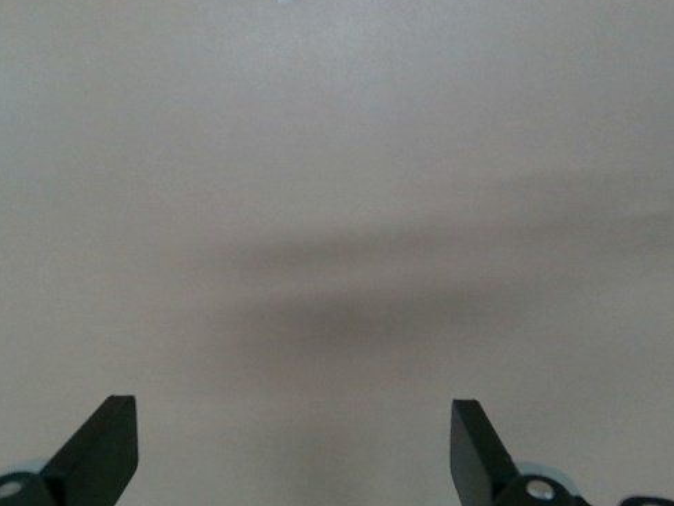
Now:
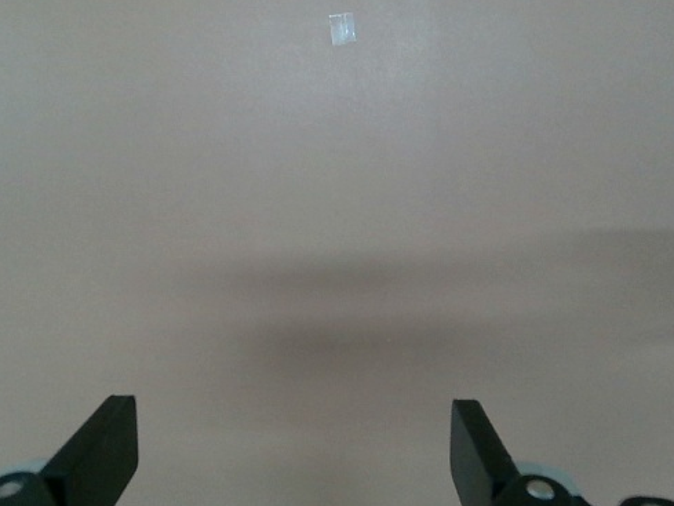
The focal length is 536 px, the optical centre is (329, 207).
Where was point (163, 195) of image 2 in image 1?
[122, 173]
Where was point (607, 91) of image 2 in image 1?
[566, 29]
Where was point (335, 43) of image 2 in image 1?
[281, 2]
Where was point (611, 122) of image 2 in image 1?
[573, 60]
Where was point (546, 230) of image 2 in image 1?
[513, 179]
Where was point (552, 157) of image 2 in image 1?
[513, 103]
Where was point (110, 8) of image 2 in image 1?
out of view
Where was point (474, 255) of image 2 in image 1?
[442, 210]
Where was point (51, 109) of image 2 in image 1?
[1, 95]
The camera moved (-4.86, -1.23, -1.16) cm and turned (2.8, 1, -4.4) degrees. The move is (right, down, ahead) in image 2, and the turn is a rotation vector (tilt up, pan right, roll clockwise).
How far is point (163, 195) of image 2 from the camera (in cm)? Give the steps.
Match in image 1: (122, 173)
Lens distortion: small
Corrected for the turn = (122, 173) rotated by (-2.8, -1, 4.4) degrees = (114, 183)
Shift in x = 114 − 163 = -49 px
Pixels from centre = 114 − 329 = -215 px
Depth = (focal length × move right − pixels from centre × move ahead) ÷ shift = (536 × (-4.86) − (-215) × (-1.16)) ÷ (-49) = (-2604.96 − 249.4) ÷ (-49) = -2854.36 ÷ (-49) = 58.3 cm
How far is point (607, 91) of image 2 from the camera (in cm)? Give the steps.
Match in image 1: (566, 29)
Lens distortion: small
Corrected for the turn = (566, 29) rotated by (-2.8, -1, 4.4) degrees = (563, 77)
Shift in x = 563 − 607 = -44 px
Pixels from centre = 563 − 329 = 234 px
Depth = (focal length × move right − pixels from centre × move ahead) ÷ shift = (536 × (-4.86) − 234 × (-1.16)) ÷ (-44) = (-2604.96 − (-271.44)) ÷ (-44) = -2333.52 ÷ (-44) = 53.0 cm
